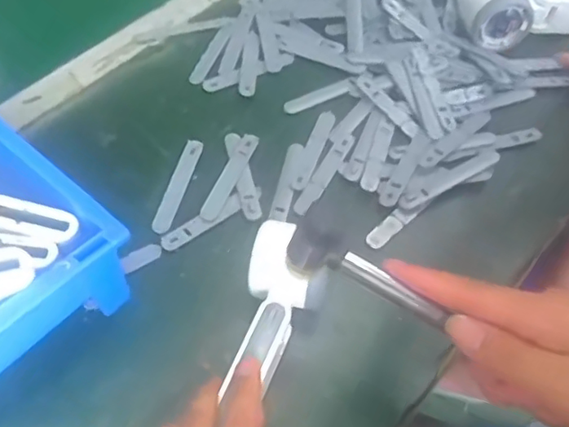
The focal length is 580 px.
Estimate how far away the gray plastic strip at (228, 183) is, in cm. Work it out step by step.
Edges: (247, 133), (246, 217)
Actual span ≈ 7.1 cm
Apparent span = √((247 - 246)² + (217 - 133)²) = 84 px
Depth = focal length × actual span / apparent span = 580 × 7.1 / 84 = 49.0 cm
